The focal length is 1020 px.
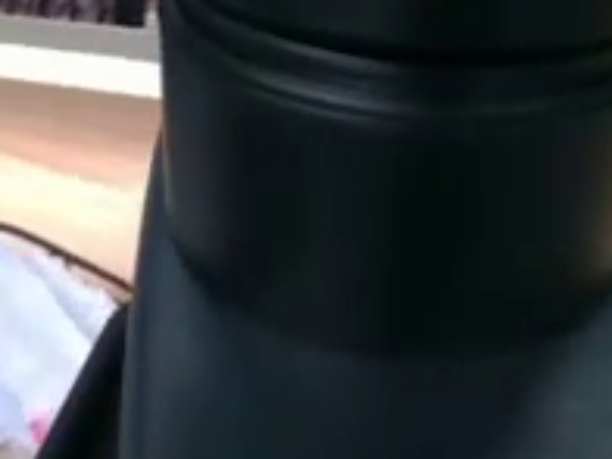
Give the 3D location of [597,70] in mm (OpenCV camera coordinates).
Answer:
(18, -9, 64)

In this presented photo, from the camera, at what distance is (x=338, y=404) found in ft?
0.221

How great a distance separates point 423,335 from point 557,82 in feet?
0.062

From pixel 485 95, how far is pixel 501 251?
0.036ft

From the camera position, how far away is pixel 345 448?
6.5 cm

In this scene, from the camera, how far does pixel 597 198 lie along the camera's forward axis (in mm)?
69

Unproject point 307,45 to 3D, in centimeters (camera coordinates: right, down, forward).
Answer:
(0.0, -1.1, 6.3)

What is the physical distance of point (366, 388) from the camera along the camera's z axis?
0.225 ft

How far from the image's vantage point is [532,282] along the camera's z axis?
7.0 centimetres

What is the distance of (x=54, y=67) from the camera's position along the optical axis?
52.8 centimetres

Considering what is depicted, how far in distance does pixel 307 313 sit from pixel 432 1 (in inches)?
0.90

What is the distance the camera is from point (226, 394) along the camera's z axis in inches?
2.66

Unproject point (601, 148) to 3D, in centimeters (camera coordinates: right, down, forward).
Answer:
(1.9, -0.5, 6.7)

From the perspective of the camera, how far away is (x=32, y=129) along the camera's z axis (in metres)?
0.706

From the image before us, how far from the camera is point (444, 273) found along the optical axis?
0.221ft
